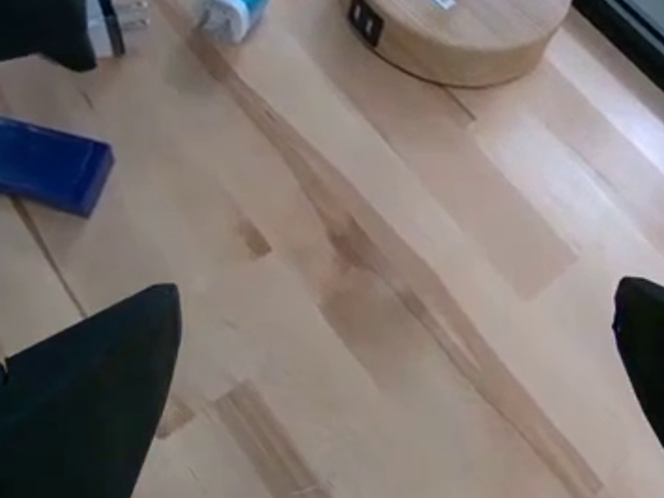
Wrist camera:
### Could you estimate how far the spot at column 618, row 366 is from the camera?
Estimated at 0.300m.

### what is distance of the spot at column 595, row 100 to the camera
Estimated at 0.369m.

### Answer this for the image: the spot at column 481, row 128 closer to the camera than the spot at column 638, row 412? Yes or no?
no

